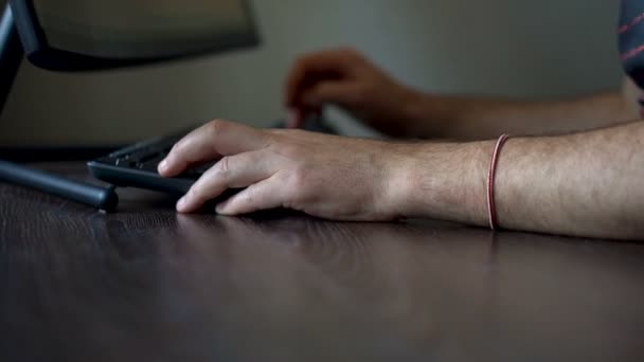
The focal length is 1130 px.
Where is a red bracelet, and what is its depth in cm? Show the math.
Position in the image: (492, 183)
Edges: (489, 228), (501, 136)
Size in pixels = sqrt((501 - 489)^2 + (228 - 136)^2) = 93 px
Physical size: about 6.5 cm
Depth = focal length * physical size / size in pixels = 1130 * 6.5 / 93 = 79.0 cm
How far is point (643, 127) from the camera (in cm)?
76.6
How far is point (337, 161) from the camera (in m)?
0.81
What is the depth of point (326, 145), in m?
0.83
